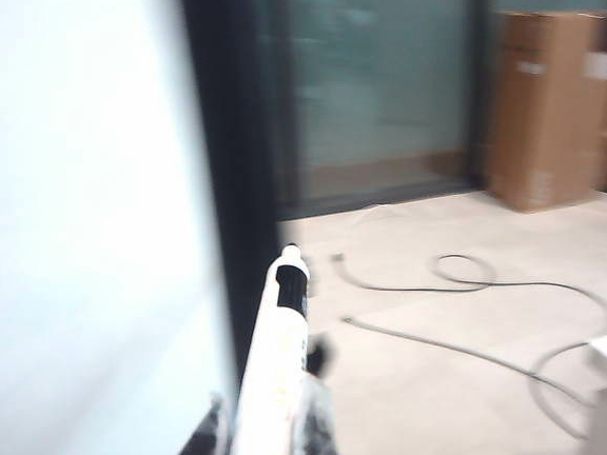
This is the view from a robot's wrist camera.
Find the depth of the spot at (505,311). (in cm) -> 173.5 centimetres
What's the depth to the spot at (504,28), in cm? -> 239.3 centimetres
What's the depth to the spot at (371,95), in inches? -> 96.7 inches
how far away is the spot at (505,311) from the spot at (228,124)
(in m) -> 1.750 metres
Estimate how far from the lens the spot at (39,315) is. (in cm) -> 21.2 centimetres
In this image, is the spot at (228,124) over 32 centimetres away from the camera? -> nope
